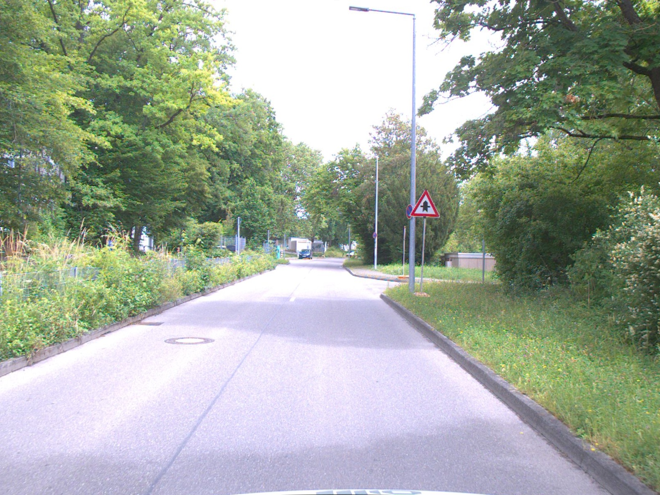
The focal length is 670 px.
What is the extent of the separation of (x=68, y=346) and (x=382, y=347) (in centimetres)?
459

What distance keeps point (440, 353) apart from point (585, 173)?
11.6 m

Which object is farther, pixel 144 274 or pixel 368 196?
pixel 368 196

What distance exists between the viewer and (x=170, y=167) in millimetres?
37209

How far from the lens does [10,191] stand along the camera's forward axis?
20.6 metres

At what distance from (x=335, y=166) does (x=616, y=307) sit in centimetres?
5092

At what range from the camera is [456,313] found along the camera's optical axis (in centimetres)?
1293

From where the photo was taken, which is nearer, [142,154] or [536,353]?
[536,353]

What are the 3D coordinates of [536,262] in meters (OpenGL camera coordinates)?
(5.54, -0.37, -17.87)

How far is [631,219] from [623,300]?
150cm

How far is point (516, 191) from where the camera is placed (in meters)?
19.4

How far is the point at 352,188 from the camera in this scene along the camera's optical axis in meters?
61.1

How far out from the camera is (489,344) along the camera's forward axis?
29.2 ft

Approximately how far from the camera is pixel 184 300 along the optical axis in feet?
56.7

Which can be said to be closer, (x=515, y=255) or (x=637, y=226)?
(x=637, y=226)

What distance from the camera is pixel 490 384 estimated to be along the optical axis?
7.60 m

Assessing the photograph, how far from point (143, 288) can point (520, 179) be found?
1123cm

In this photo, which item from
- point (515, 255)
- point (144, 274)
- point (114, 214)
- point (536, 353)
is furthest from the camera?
point (114, 214)

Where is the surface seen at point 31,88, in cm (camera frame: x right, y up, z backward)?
(-900, 456, -2011)

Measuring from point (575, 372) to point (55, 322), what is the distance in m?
6.80

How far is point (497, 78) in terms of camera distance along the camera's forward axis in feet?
39.4

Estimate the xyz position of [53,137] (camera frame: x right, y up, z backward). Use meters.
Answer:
(-8.66, 3.28, -20.90)

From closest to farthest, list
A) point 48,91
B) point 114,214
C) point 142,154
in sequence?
point 48,91, point 114,214, point 142,154
